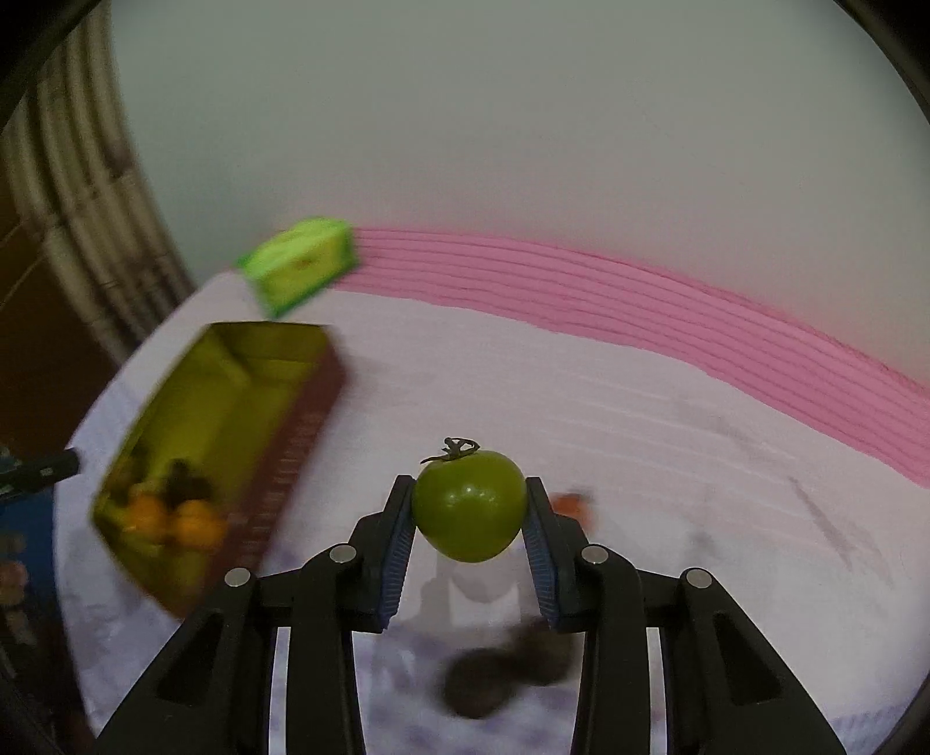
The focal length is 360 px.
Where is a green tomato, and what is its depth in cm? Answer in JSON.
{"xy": [469, 506], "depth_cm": 9.6}
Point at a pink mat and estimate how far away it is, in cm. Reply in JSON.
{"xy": [640, 291], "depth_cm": 32.5}
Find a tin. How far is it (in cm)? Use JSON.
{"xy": [244, 378], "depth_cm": 30.1}
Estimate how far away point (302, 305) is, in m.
0.377
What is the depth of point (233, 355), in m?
0.323
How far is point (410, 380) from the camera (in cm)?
27.9
